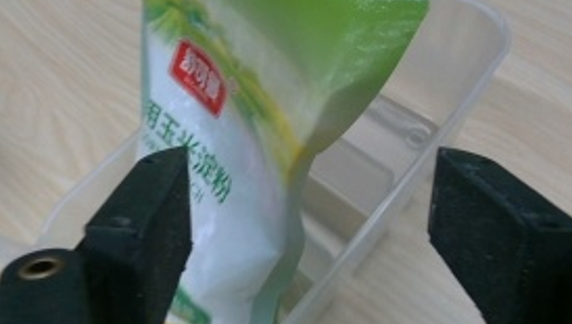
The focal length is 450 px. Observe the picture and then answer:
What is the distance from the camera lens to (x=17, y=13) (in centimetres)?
40.2

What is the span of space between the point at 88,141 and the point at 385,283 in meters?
0.223

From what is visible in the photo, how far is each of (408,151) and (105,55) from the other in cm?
24.8

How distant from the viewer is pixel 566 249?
71 mm

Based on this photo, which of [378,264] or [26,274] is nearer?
[26,274]

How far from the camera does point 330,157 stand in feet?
0.957

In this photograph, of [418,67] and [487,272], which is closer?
[487,272]

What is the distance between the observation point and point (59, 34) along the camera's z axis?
1.249 feet

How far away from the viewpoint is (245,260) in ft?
0.513

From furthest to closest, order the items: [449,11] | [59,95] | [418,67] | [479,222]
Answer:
1. [59,95]
2. [418,67]
3. [449,11]
4. [479,222]

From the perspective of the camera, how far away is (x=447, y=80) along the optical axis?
26.9cm

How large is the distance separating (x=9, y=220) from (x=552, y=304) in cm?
31.7

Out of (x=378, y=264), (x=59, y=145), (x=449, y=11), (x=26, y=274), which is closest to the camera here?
(x=26, y=274)

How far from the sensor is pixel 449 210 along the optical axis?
9.5 cm

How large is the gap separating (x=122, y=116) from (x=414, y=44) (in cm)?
20.8

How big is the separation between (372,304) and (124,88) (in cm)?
23.5

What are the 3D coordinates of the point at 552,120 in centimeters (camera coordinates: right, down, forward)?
(16.8, -2.6, 29.0)

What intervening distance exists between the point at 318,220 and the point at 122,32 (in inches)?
9.25

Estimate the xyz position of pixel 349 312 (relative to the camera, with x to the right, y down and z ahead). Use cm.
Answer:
(3.4, 8.0, 24.4)

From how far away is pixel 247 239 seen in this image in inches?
6.08

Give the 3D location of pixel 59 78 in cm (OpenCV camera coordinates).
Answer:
(-18.1, -6.7, 35.4)

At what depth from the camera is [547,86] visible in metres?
0.303
